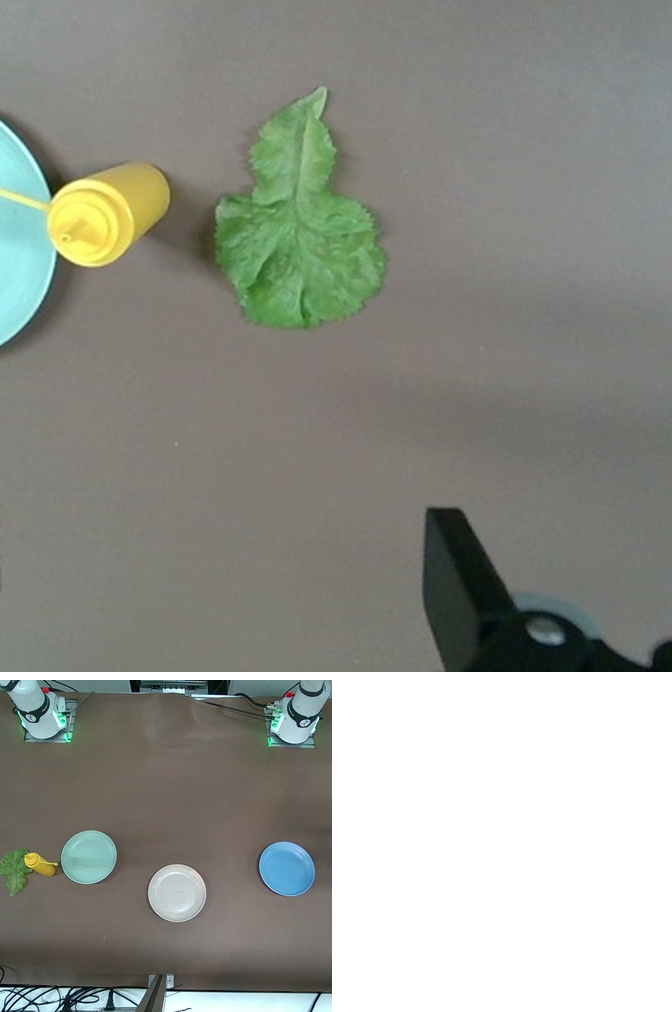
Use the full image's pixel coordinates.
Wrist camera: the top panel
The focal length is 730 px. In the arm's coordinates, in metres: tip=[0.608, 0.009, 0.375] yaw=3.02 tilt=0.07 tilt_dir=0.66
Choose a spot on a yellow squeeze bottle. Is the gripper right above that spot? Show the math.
Yellow squeeze bottle: pixel (110, 212)
Spot straight below the gripper: (270, 256)
Error right in the image ≈ -0.079 m
Error up in the image ≈ 0.047 m
Image right, in the arm's axes = (cos(yaw), sin(yaw)) = (cos(3.02), sin(3.02)) = (-0.993, 0.121)
Image up, in the arm's axes = (-sin(yaw), cos(yaw)) = (-0.121, -0.993)
Move = error right × image right + error up × image up = -0.079 × (-0.993, 0.121) + 0.047 × (-0.121, -0.993) = (0.073, -0.056) m
New position = tip + move = (0.608, 0.009) + (0.073, -0.056) = (0.681, -0.047) m
Length of the move = √(0.073² + (-0.056)²) = 0.092 m
Lined up (within 0.02 m)? 0.092 ≥ 0.02, so no
